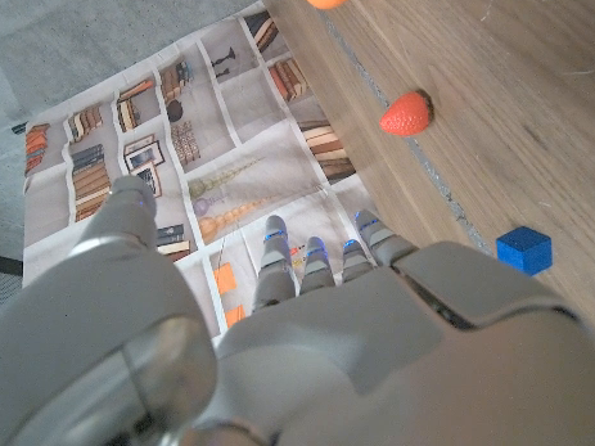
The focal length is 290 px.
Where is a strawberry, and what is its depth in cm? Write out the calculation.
Pixel: (405, 120)
Edges: (394, 102), (422, 129)
Apparent size = sqrt((422 - 394)**2 + (129 - 102)**2) = 39 px
Actual size ~ 3.7 cm
Distance from the camera = focal length * actual size / apparent size = 290 * 3.7 / 39 = 27.5 cm
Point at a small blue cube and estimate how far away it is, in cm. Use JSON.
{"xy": [522, 246], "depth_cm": 22.1}
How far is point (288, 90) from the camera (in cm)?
76.1
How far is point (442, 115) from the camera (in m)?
0.281
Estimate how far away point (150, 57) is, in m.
0.924
